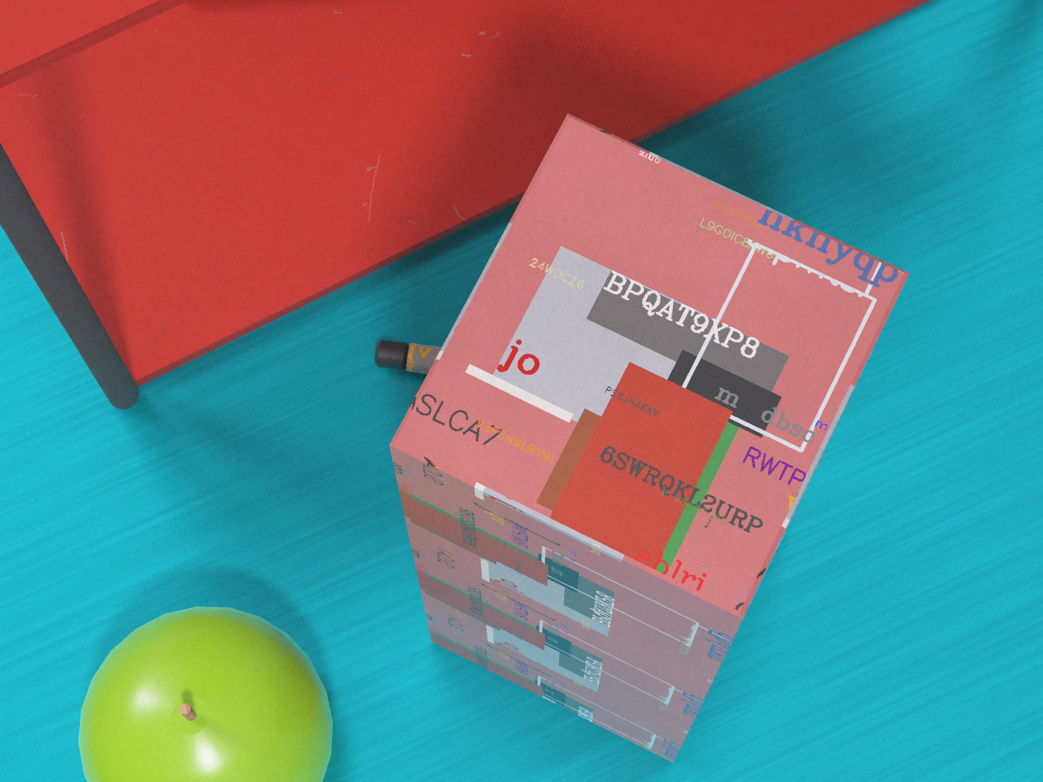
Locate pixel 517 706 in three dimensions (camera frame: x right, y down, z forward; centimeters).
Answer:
(-0.1, 8.0, 60.1)

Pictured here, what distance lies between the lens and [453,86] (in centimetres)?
64.3

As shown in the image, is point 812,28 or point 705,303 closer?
point 705,303

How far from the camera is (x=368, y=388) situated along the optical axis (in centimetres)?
62.5

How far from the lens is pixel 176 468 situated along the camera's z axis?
61.9 centimetres

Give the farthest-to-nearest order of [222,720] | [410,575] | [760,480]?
[410,575] > [222,720] > [760,480]

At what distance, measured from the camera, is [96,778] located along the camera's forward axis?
1.822 ft

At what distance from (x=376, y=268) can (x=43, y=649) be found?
0.132m

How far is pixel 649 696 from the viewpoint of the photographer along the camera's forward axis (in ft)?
1.718

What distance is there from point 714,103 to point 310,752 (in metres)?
0.211

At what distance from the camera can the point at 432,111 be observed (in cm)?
64.1

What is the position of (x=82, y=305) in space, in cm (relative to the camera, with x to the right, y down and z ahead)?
(-10.1, -2.0, 54.6)

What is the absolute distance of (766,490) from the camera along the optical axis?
1.356 ft

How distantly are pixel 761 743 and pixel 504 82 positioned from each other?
0.190 meters

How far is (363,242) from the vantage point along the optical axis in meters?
0.630

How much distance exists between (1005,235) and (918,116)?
4.1 centimetres

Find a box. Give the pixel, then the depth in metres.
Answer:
[627, 429], 0.416 metres

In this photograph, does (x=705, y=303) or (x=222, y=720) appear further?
(x=222, y=720)
